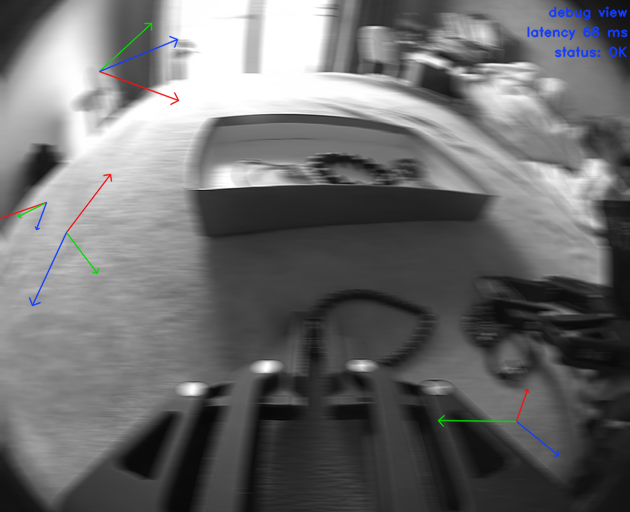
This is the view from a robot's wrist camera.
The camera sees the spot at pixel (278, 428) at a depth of 3.2 in.
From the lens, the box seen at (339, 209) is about 6.6 in away.
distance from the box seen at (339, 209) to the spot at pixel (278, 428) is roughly 5.5 in
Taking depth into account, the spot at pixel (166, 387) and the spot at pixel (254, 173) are 7.7 in apart.
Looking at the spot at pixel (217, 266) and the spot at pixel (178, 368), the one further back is the spot at pixel (217, 266).
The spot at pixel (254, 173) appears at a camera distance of 8.6 in.
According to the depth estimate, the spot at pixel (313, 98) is 20.1 in from the camera.
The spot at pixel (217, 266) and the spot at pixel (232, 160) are 5.9 in apart.
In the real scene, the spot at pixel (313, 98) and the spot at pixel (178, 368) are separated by 24.5 in, point to point.
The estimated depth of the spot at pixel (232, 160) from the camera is 9.2 in.
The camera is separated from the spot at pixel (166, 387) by 3.3 in.
